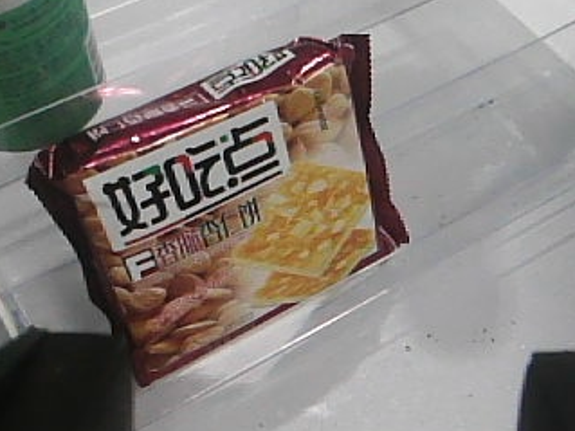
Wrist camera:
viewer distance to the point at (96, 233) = 33.9 cm
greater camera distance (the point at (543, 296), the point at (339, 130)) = the point at (543, 296)
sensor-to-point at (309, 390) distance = 40.9 cm
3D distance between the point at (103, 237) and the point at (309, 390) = 12.7 cm
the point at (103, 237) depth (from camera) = 34.1 cm
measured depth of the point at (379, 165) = 39.9 cm
